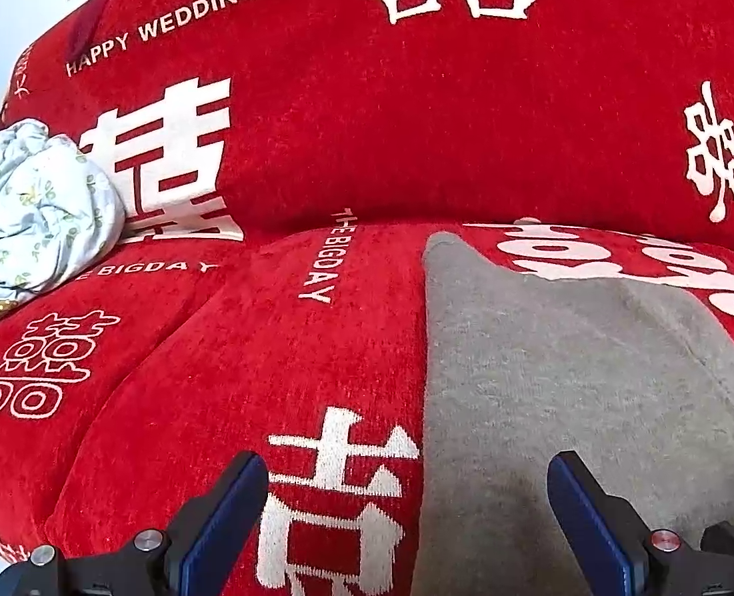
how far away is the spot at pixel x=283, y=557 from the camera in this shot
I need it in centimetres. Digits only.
18
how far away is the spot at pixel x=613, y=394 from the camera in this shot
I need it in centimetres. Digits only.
17
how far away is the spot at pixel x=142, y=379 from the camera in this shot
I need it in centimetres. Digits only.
32
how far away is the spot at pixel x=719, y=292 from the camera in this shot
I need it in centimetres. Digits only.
33
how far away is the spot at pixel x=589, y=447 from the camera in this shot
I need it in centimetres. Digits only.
15
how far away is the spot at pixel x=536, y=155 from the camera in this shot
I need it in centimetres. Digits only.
47
